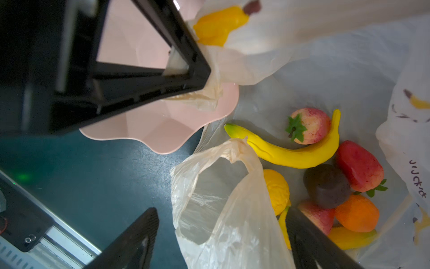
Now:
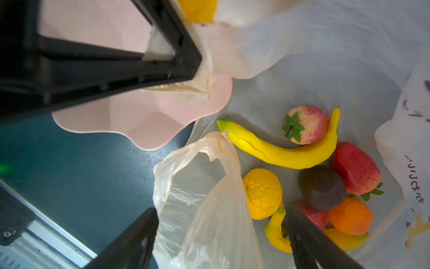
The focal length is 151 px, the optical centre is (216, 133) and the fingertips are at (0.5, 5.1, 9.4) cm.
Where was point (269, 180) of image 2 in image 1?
[276, 180]
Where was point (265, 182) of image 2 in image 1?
[272, 182]
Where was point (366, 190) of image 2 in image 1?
[370, 187]
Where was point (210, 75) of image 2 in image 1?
[218, 84]
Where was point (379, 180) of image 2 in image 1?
[382, 176]
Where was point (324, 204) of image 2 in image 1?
[330, 201]
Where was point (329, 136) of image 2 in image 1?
[331, 135]
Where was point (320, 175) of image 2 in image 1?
[324, 174]
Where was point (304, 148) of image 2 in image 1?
[307, 148]
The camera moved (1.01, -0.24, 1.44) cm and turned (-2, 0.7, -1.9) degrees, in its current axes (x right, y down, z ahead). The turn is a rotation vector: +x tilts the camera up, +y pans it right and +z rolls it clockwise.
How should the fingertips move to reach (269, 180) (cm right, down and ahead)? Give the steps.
In image 1: (276, 180)
Lens distortion: small
Corrected for the turn = (276, 180) rotated by (2, -0.7, 1.9) degrees = (272, 176)
Parallax in y = 176 - 180 = -4 px, too small to triangulate
Depth ~ 22.0 cm
Right of the camera ~ 7.8 cm
Down from the camera ~ 6.5 cm
Offset = (right, down, depth) - fingertips = (7.8, 6.5, 22.0) - (0.5, 5.1, 9.4) = (7.3, 1.4, 12.6) cm
Is that point where the fingertips would close? no
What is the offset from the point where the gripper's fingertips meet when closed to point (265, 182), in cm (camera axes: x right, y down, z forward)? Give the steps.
In image 1: (272, 182)
Lens distortion: small
Corrected for the turn = (272, 182) rotated by (2, -0.7, 1.9) degrees = (268, 178)
Parallax in y = 178 - 182 = -4 px, too small to triangulate
Depth ~ 21.7 cm
Right of the camera ~ 7.0 cm
Down from the camera ~ 6.7 cm
Offset = (right, down, depth) - fingertips = (7.0, 6.7, 21.7) - (0.5, 5.1, 9.4) = (6.5, 1.6, 12.3) cm
Is that point where the fingertips would close? no
